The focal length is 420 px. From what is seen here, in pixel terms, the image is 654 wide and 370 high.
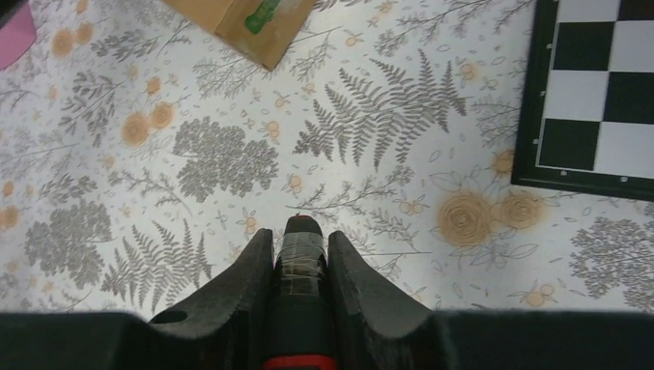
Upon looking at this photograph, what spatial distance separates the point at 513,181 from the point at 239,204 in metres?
0.25

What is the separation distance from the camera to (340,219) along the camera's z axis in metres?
0.38

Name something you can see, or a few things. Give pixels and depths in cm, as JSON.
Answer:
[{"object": "black rod", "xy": [300, 338], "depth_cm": 9.4}]

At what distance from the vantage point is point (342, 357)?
0.10m

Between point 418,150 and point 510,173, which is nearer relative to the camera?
point 510,173

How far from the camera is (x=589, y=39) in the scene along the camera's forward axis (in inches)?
12.01

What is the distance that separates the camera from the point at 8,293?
1.718 ft

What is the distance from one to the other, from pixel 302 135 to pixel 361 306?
32.4cm

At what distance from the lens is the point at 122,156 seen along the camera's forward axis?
473mm

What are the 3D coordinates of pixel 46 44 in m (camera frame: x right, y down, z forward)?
(-0.375, -0.187, 0.534)

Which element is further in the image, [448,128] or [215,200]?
[215,200]

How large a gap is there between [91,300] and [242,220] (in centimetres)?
22.6

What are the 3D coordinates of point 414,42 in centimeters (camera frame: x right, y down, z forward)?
(7.6, -12.3, 36.8)

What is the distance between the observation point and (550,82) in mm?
312

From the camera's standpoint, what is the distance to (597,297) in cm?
30.9

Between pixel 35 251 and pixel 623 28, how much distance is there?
648mm

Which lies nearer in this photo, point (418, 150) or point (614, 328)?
point (614, 328)

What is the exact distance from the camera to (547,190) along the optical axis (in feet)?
1.06
